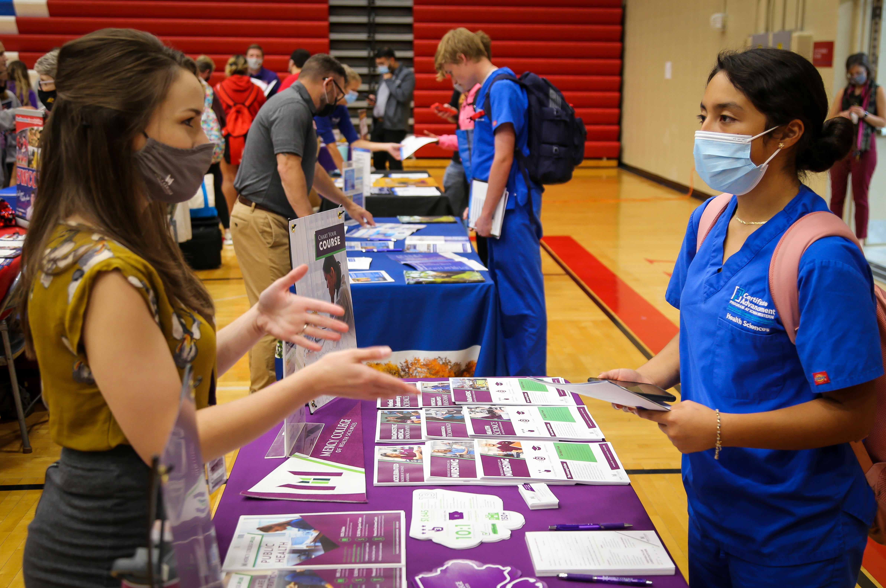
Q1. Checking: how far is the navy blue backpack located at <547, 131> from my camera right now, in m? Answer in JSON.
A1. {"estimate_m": 3.503}

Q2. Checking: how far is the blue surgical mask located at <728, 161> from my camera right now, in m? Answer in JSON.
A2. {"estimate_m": 1.680}

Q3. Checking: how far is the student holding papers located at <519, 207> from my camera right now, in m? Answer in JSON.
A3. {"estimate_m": 3.566}

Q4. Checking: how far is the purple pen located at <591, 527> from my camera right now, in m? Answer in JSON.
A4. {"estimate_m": 1.605}

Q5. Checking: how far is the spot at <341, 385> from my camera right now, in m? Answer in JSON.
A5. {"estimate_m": 1.387}

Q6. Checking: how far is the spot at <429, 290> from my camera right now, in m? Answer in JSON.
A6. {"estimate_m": 3.072}

